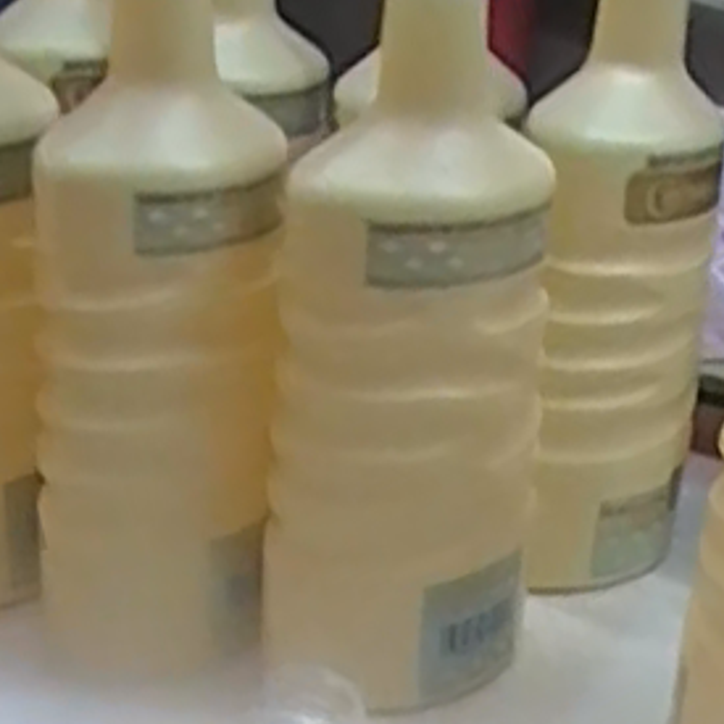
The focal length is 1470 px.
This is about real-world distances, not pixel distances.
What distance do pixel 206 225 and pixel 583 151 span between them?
0.131 meters

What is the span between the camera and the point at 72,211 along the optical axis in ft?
1.448

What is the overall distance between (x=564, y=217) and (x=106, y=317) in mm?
152

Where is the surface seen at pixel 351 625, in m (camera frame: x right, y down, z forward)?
(-0.003, 0.083, 0.463)

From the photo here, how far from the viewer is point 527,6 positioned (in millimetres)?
801

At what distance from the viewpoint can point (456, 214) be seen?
429mm

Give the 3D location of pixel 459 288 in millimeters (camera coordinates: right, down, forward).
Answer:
(28, -21, 433)

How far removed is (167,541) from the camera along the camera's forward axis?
474mm

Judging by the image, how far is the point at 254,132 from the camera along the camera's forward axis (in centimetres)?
44.7

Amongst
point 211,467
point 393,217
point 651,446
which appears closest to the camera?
point 393,217

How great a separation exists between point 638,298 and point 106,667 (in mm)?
222

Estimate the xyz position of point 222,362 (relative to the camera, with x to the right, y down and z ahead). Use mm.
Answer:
(-42, 0, 454)

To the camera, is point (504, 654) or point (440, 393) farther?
point (504, 654)

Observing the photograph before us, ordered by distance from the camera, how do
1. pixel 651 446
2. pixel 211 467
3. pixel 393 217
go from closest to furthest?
pixel 393 217 < pixel 211 467 < pixel 651 446

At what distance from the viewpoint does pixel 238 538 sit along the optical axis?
48.2 centimetres

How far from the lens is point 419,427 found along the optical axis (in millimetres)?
437

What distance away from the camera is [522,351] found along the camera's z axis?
1.499 ft

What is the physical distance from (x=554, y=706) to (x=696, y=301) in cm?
15.2

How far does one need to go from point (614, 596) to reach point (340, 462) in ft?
0.534

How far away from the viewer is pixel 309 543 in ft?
1.512

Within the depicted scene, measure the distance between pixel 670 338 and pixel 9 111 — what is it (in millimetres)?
235

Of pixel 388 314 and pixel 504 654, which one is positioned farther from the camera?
pixel 504 654
